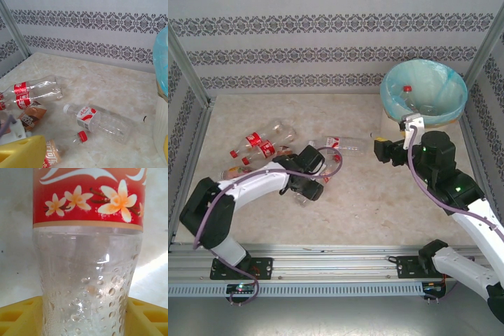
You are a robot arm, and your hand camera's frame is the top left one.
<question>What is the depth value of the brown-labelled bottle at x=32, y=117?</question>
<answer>45.6 cm</answer>
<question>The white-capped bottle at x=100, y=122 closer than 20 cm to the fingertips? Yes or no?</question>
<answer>No</answer>
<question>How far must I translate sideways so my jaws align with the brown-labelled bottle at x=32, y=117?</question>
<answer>Left 22.6 cm</answer>
